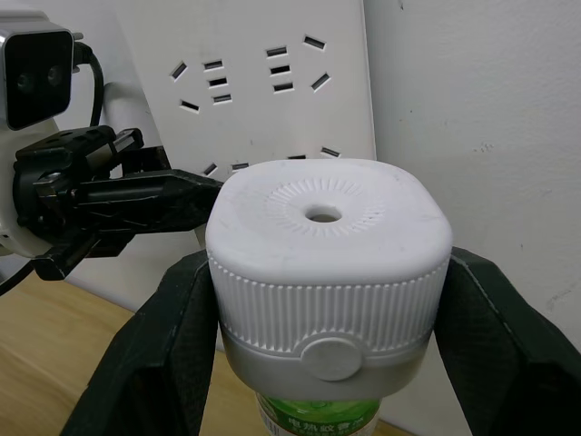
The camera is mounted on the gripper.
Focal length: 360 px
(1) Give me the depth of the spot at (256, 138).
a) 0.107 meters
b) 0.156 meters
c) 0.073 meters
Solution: b
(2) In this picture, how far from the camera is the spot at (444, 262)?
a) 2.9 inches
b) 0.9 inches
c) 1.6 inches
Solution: a
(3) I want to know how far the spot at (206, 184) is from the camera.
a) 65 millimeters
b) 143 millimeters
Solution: b
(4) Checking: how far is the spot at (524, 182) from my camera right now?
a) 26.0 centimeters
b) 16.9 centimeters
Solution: b
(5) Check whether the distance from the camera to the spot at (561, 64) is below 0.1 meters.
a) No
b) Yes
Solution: a
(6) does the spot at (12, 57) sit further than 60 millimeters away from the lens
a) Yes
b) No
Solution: a
